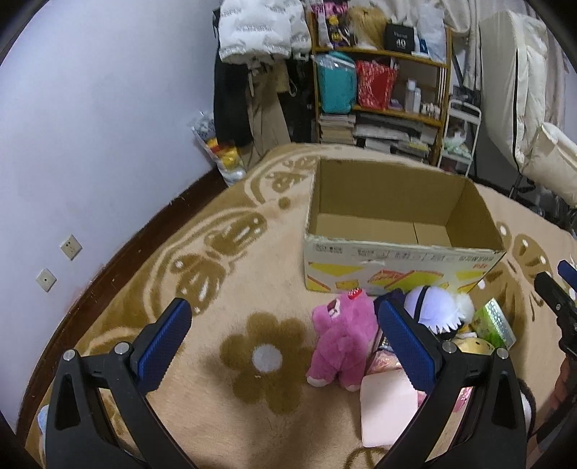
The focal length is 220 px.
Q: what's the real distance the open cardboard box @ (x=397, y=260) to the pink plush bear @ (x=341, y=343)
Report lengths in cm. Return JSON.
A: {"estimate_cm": 9.8}
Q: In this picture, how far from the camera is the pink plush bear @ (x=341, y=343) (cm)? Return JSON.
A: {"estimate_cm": 19.0}
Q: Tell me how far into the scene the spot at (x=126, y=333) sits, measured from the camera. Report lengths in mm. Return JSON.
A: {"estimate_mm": 248}
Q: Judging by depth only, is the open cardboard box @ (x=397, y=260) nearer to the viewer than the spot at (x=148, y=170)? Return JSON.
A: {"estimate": true}
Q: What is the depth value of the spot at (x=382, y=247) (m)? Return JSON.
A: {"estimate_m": 0.190}
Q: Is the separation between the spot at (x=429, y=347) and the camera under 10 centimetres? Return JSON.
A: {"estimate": true}
